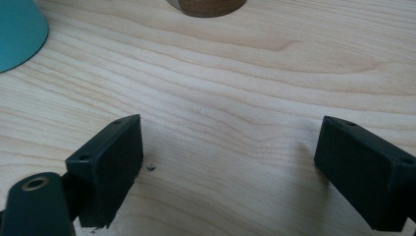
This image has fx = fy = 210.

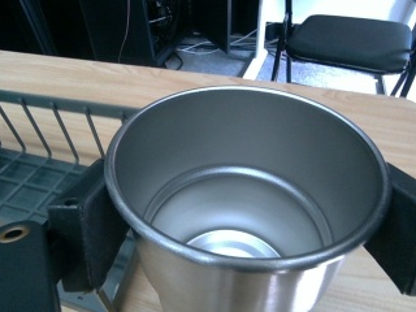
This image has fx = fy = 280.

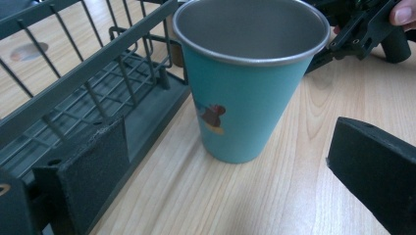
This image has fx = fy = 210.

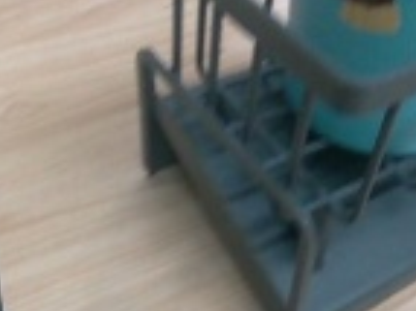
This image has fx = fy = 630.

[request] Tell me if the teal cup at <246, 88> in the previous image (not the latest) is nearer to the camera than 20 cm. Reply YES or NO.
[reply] YES
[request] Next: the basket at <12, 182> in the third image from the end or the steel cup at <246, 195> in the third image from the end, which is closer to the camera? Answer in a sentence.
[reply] Checking the basket at <12, 182> in the third image from the end against the steel cup at <246, 195> in the third image from the end, the one with less depth is the steel cup.
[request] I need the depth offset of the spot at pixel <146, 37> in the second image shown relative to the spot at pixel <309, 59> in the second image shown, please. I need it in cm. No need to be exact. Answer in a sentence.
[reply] Depth-wise, the spot at pixel <146, 37> in the second image shown exceeds the spot at pixel <309, 59> in the second image shown by 59 cm.
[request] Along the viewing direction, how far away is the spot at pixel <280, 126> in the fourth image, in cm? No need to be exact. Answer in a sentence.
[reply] The distance from the camera to the spot at pixel <280, 126> in the fourth image is 21 cm.
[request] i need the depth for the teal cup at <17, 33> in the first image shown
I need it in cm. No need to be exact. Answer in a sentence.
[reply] The distance between the lens and the teal cup at <17, 33> in the first image shown is 12 cm.
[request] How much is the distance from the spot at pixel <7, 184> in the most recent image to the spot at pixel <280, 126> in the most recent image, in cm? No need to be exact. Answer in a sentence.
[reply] Going straight from the spot at pixel <7, 184> in the most recent image to the spot at pixel <280, 126> in the most recent image covers 11 cm.
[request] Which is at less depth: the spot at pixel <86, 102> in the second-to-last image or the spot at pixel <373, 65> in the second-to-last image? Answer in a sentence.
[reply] In the depth comparison of the spot at pixel <86, 102> in the second-to-last image and the spot at pixel <373, 65> in the second-to-last image, the closer one is the spot at pixel <86, 102> in the second-to-last image.
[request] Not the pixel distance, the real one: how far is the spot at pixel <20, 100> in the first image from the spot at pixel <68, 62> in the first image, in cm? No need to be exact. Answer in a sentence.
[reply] distance from the spot at pixel <20, 100> in the first image to the spot at pixel <68, 62> in the first image is roughly 3 cm
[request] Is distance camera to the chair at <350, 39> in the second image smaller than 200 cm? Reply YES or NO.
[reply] YES
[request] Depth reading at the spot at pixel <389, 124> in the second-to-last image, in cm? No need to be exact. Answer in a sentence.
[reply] Measured from the camera, the spot at pixel <389, 124> in the second-to-last image is 21 cm away.
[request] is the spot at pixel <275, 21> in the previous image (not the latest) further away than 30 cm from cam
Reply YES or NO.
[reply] NO
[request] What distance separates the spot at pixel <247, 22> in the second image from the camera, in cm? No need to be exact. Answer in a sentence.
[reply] The spot at pixel <247, 22> in the second image has a depth from the camera of 192 cm.
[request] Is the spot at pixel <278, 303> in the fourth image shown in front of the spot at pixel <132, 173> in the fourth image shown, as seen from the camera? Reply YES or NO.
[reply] YES
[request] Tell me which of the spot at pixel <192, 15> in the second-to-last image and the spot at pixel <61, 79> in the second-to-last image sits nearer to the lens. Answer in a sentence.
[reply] In the comparison between the spot at pixel <192, 15> in the second-to-last image and the spot at pixel <61, 79> in the second-to-last image, the closer to the camera is the spot at pixel <61, 79> in the second-to-last image.
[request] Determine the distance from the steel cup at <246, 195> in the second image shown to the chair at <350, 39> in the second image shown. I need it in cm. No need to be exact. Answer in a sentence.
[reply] The vector from the steel cup at <246, 195> in the second image shown to the chair at <350, 39> in the second image shown has a length of 99 cm.
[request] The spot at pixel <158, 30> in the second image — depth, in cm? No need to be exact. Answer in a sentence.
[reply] Looking through the camera, the spot at pixel <158, 30> in the second image is about 176 cm away.
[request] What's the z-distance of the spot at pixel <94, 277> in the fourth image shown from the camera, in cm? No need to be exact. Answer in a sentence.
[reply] The camera is separated from the spot at pixel <94, 277> in the fourth image shown by 21 cm.
